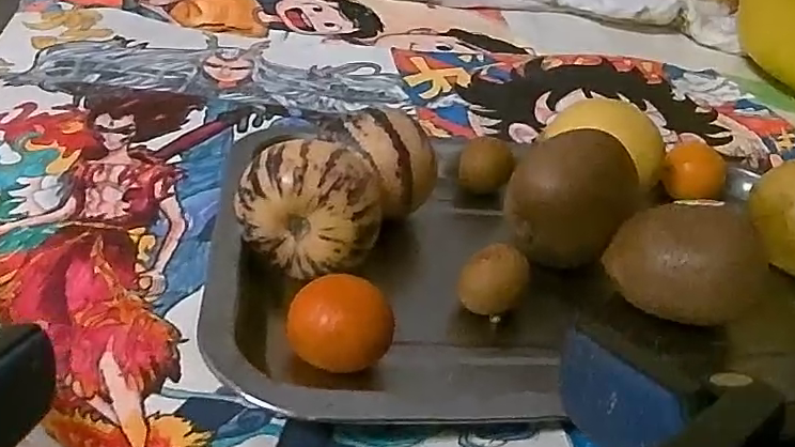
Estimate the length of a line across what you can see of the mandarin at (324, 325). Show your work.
Physical size ≈ 3.5 cm
Edge pixels: (284, 325), (394, 325)
Apparent size = 394 − 284 = 110 px
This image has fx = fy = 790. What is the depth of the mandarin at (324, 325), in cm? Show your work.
Depth = focal length × physical size ÷ apparent size = 790 × 3.5 ÷ 110 = 25.1 cm
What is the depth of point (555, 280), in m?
0.308
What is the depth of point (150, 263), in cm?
30.6
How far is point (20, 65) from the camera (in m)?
0.429
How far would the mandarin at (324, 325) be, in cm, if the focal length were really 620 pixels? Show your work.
Depth = focal length × physical size ÷ apparent size = 620 × 3.5 ÷ 110 = 19.7 cm
